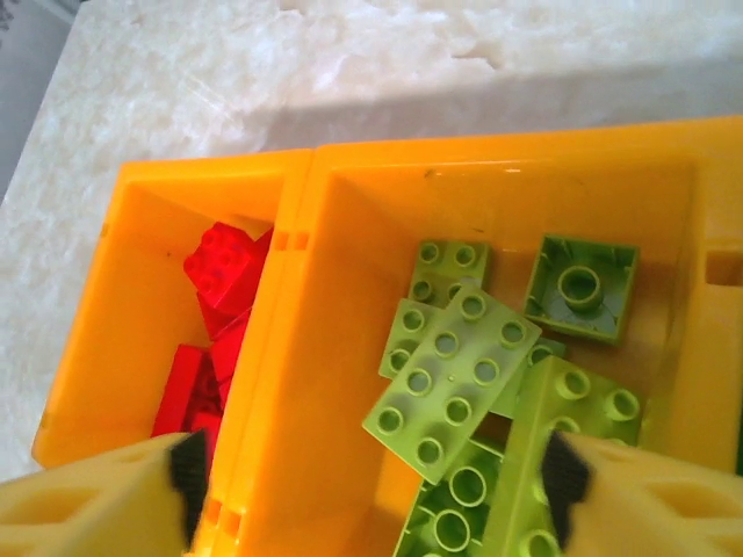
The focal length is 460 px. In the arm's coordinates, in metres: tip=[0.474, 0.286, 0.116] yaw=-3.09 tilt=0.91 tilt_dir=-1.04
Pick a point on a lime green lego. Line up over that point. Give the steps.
Lime green lego: at (582, 281)
Spot straight below the gripper: (488, 447)
Gap right in the picture ≈ 0.037 m
Gap up in the picture ≈ 0.054 m
Picture right, in the arm's axes = (cos(yaw), sin(yaw)) = (cos(-3.09), sin(-3.09)) = (-0.999, -0.052)
Picture up, in the arm's axes = (-sin(yaw), cos(yaw)) = (0.052, -0.999)
Move = gap right × picture right + gap up × picture up = 0.037 × (-0.999, -0.052) + 0.054 × (0.052, -0.999) = (-0.034, -0.056) m
New position = tip + move = (0.474, 0.286) + (-0.034, -0.056) = (0.440, 0.230) m
Length of the move = √((-0.034)² + (-0.056)²) = 0.066 m
Lined up before the move (within 0.02 m)? 0.066 ≥ 0.02, so no
